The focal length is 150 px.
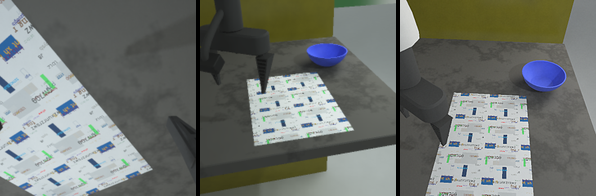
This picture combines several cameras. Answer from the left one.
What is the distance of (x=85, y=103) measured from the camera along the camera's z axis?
7.11 inches

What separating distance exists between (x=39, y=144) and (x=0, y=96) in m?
0.08

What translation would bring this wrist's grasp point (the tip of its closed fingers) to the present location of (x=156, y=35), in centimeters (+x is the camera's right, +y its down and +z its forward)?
(6.3, -7.4, 4.2)

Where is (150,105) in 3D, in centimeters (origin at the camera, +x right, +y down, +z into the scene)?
(6.3, 0.9, 18.2)

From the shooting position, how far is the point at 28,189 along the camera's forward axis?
275 millimetres

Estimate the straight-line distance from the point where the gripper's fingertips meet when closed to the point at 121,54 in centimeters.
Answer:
8.4

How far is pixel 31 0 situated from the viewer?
0.424 feet

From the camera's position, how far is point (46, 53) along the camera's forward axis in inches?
5.95

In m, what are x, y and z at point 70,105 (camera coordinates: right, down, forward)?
(-0.032, 0.009, 0.183)

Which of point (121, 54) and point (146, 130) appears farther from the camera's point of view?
point (146, 130)

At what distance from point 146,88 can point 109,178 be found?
0.17m

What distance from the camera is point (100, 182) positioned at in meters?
0.27

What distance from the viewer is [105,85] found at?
16.9cm

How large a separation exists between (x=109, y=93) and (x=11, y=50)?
0.11 m

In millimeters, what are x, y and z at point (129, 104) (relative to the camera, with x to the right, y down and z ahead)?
(38, 8, 182)

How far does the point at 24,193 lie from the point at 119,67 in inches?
11.25

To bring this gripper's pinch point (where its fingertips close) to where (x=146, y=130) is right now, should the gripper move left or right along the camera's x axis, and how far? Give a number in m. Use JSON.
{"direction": "right", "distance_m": 0.073}

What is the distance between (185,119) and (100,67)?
0.13m

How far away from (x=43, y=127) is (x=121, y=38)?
144mm

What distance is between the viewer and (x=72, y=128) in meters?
0.20

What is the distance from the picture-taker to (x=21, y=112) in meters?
0.19

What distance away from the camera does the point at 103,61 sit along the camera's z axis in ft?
0.51

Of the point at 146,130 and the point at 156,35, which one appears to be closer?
the point at 156,35
